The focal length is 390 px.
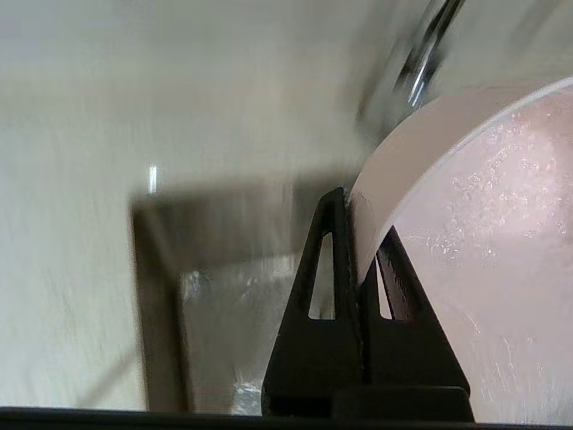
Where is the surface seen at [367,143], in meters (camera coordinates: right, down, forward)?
(0.092, -0.081, 0.435)

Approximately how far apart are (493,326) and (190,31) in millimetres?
376

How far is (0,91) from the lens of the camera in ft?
1.20

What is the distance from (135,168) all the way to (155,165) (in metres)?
0.02

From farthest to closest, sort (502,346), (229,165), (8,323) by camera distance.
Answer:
(229,165)
(8,323)
(502,346)

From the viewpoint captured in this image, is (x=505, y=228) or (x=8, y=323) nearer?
(x=505, y=228)

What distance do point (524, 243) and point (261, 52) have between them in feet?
1.15

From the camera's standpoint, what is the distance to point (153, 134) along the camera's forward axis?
383mm

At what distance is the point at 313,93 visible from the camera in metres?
0.44

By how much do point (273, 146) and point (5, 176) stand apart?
0.23m

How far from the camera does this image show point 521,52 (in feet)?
1.59

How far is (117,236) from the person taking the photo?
1.067 ft

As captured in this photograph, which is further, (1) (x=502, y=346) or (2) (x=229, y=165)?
(2) (x=229, y=165)

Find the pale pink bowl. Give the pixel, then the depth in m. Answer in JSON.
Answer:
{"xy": [529, 239], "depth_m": 0.154}

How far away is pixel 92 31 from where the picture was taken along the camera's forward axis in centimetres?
37.3

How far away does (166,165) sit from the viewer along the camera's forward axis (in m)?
0.37

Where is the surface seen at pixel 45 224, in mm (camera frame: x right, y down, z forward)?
(-191, 8, 320)

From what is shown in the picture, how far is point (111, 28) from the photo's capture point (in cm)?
37.5
